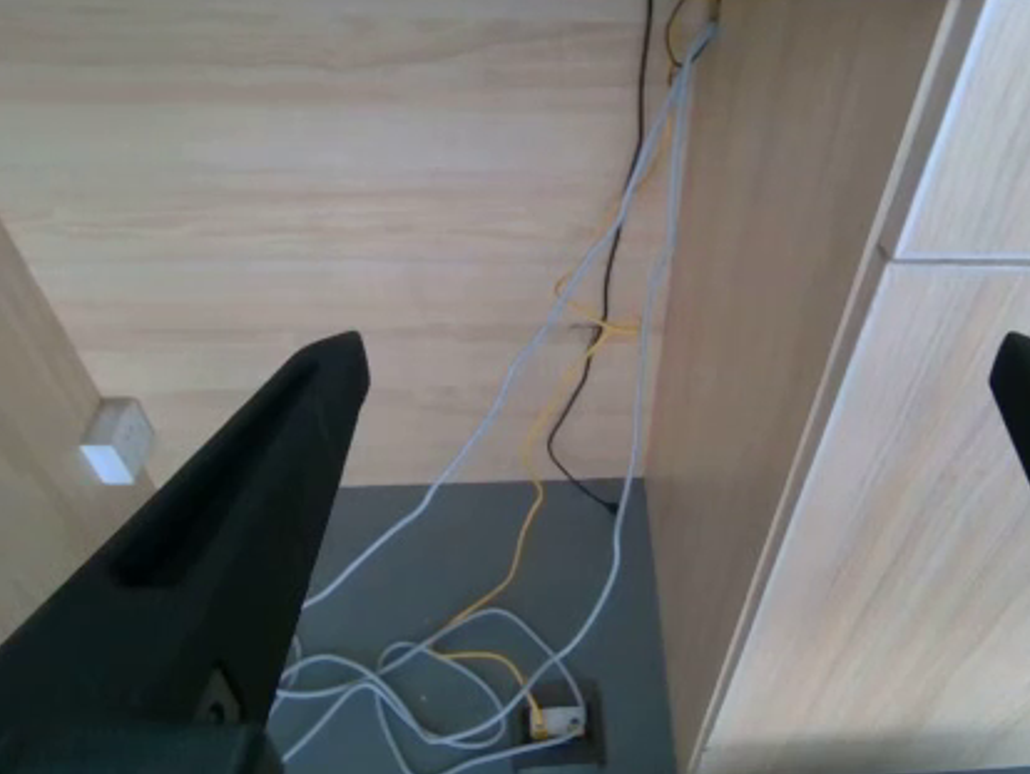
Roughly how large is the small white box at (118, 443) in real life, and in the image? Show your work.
True size ≈ 10.7 cm
Edges: (100, 480), (139, 402)
Apparent size = √((139 − 100)² + (480 − 402)²) = 87 px
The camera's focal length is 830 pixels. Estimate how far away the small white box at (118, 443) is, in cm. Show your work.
Distance from the camera = focal length × true size / apparent size = 830 × 10.7 / 87 = 102.1 cm
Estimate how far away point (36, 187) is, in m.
0.873
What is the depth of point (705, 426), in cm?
80.2
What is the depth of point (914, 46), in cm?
34.3
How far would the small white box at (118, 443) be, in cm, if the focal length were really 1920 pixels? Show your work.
Distance from the camera = focal length × true size / apparent size = 1920 × 10.7 / 87 = 236.1 cm
